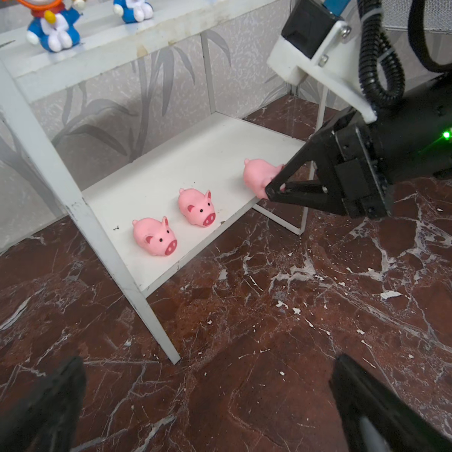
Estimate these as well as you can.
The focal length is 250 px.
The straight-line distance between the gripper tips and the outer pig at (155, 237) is 16.4 centimetres.
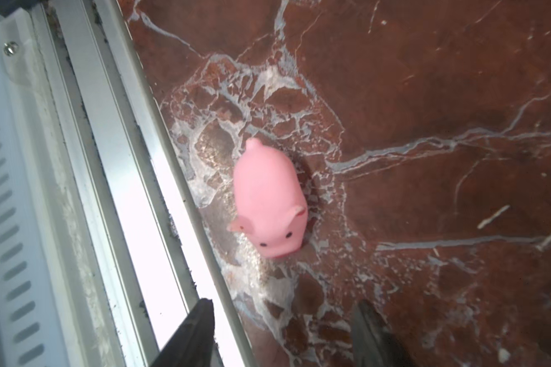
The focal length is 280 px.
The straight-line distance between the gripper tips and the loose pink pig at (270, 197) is 4.0 centimetres.
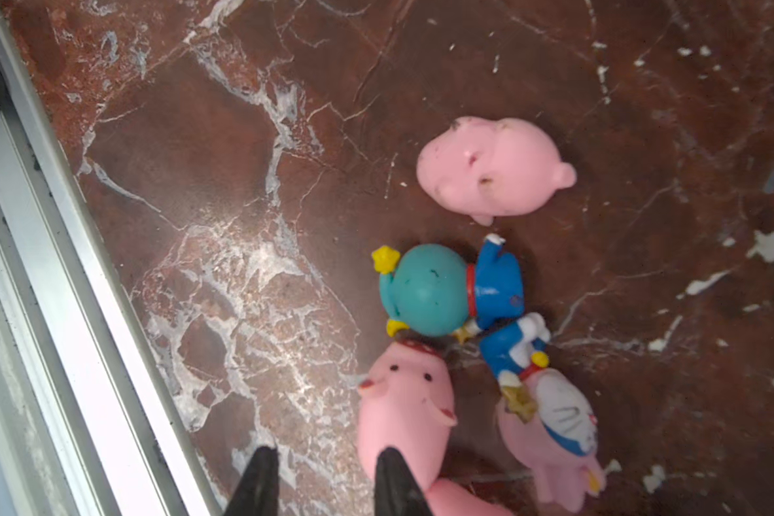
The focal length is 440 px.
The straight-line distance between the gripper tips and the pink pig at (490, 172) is 9.3 centimetres.
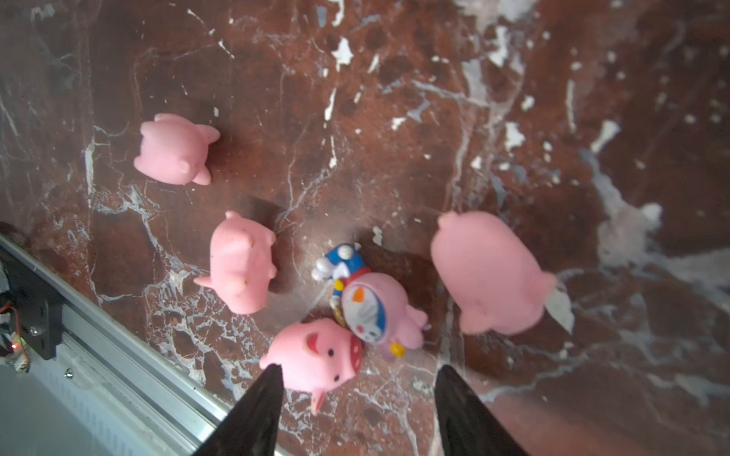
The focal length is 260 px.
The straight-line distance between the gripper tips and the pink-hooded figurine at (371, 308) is 2.4 centimetres.
